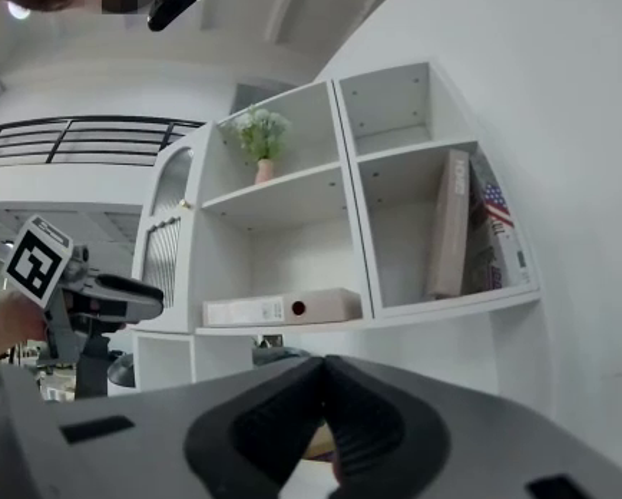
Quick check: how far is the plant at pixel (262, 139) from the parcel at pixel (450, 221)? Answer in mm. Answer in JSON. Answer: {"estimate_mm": 525}
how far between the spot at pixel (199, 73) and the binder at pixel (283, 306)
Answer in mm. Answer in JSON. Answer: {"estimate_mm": 4201}
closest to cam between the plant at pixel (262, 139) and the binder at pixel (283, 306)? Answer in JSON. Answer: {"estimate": "binder"}
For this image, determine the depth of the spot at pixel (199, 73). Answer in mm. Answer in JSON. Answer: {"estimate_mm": 2761}
